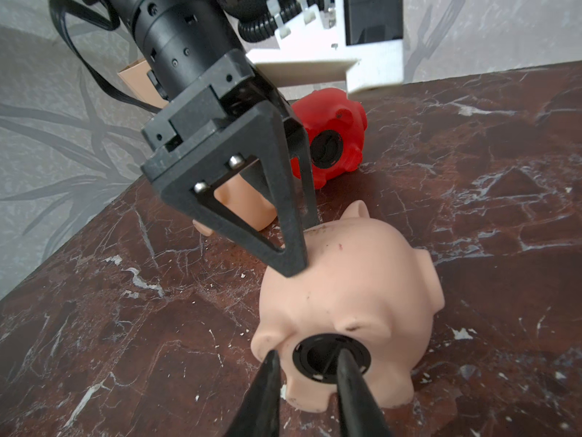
Prompt: Estimate how far from the lens the black plug seen at (x=316, y=358) is. Use cm. A rough figure will do. Format: JSON
Response: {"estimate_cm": 13}

Prompt: Estimate how far from the lens the peach piggy bank seen at (x=350, y=287) is. Use cm. A rough figure will do. Format: JSON
Response: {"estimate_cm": 12}

Prompt: Estimate how far from the lens the spot at pixel (x=93, y=124) is. Use cm. A rough figure will do. Format: JSON
Response: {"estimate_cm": 61}

Prompt: Estimate how far from the lens the red piggy bank seen at (x=328, y=113) is. Use cm. A rough figure will do. Format: JSON
Response: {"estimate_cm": 27}

Prompt: Estimate how far from the lens the spot at pixel (x=236, y=392) is. Use cm. A rough figure will do. Format: JSON
Response: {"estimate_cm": 21}

Prompt: Estimate how far from the lens the spot at pixel (x=411, y=104) is. Use cm. A rough figure will do. Format: JSON
Response: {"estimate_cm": 39}

